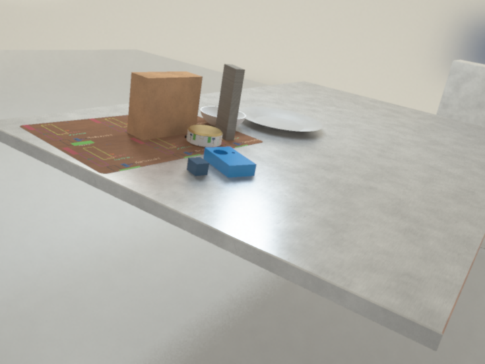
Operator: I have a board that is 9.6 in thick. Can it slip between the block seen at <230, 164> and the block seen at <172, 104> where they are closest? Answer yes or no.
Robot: no
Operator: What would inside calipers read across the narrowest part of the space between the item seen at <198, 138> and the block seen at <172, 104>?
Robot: approx. 1.3 in
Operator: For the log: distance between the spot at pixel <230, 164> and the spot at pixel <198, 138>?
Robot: approx. 7.1 in
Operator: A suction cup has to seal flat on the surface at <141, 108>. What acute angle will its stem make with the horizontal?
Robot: approx. 0 deg
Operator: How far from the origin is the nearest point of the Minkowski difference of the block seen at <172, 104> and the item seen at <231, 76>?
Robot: approx. 2.1 in
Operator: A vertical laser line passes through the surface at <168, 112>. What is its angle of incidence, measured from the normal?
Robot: approx. 90 deg
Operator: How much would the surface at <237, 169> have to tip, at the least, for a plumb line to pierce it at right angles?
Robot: approx. 90 deg
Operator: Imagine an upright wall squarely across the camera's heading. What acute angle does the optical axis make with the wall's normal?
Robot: approx. 21 deg
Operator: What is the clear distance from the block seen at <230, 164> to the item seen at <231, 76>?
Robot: approx. 5.0 in
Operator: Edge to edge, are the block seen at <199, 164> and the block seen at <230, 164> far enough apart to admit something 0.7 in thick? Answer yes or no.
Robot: yes
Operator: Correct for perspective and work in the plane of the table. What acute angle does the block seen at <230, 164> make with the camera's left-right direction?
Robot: approx. 59 deg
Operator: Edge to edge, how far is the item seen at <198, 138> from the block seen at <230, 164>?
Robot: approx. 2.3 in
